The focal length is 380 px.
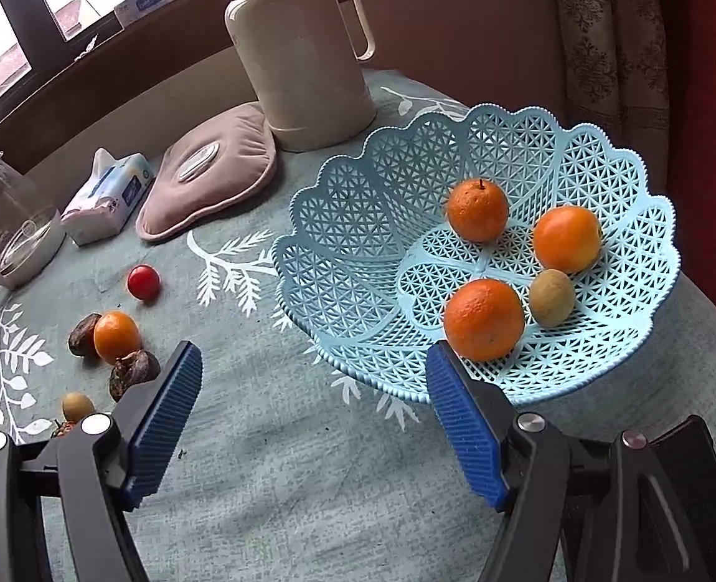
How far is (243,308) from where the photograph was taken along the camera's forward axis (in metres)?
0.258

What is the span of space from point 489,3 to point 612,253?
67.2 cm

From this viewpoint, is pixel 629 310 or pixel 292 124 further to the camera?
pixel 292 124

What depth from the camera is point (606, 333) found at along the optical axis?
0.483ft

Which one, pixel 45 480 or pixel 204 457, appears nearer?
pixel 45 480

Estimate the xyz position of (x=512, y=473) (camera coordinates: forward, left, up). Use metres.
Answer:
(0.069, -0.033, -0.038)

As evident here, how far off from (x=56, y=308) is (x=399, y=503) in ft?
1.288

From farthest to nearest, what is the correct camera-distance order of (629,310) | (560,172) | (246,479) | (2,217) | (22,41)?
(22,41), (2,217), (560,172), (246,479), (629,310)

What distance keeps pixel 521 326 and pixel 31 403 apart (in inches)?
15.29

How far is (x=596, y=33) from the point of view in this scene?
1.732 ft

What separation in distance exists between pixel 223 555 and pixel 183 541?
0.027 meters

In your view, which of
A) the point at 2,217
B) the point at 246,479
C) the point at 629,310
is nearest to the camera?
the point at 629,310

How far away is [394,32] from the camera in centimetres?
56.4

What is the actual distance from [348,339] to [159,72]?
0.566 m

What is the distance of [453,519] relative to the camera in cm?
13.8

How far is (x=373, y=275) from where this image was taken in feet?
0.778

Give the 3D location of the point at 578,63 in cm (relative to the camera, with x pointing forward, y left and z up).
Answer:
(62.5, -50.4, 46.9)

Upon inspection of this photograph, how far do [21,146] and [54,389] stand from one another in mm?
519

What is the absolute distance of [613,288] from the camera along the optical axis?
167 mm

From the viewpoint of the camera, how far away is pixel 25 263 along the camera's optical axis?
15.56 inches

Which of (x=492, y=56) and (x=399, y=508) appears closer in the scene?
(x=399, y=508)

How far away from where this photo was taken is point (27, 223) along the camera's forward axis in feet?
1.261

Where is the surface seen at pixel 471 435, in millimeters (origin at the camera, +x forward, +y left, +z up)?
(85, -28, -35)
